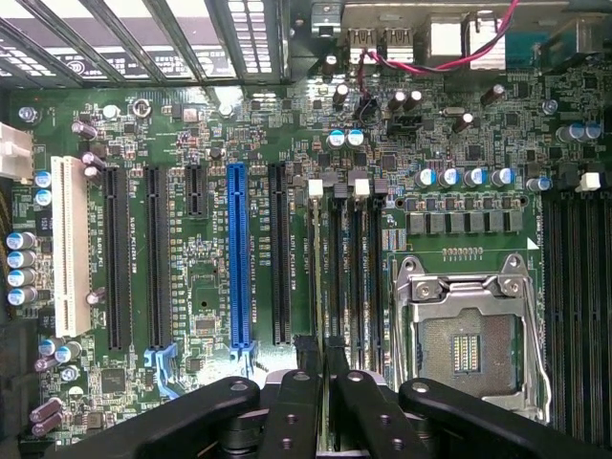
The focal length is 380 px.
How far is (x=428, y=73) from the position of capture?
188 millimetres

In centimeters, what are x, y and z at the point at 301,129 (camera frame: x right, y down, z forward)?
(-0.2, -5.4, 19.5)

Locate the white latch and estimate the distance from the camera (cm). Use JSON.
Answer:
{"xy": [316, 188], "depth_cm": 17.6}

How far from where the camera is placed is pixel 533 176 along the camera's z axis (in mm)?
199

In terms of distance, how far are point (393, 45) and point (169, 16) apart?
0.339 feet

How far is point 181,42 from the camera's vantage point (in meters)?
0.151

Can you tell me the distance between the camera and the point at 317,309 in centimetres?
19.3

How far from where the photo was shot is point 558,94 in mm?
200

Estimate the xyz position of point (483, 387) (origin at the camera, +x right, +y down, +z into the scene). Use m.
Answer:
(0.093, 0.080, 0.195)

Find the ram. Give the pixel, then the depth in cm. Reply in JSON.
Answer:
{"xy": [317, 278], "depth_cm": 19.3}

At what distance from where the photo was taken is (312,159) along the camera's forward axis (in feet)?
0.640

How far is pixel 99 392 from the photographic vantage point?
191 mm

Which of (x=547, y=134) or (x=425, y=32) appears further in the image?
(x=547, y=134)

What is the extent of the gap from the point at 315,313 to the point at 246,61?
12.5cm

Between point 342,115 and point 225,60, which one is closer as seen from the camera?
point 225,60

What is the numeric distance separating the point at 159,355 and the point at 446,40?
0.198 metres

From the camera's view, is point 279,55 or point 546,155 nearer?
point 279,55

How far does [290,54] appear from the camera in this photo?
17.0cm

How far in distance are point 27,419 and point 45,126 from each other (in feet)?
0.472
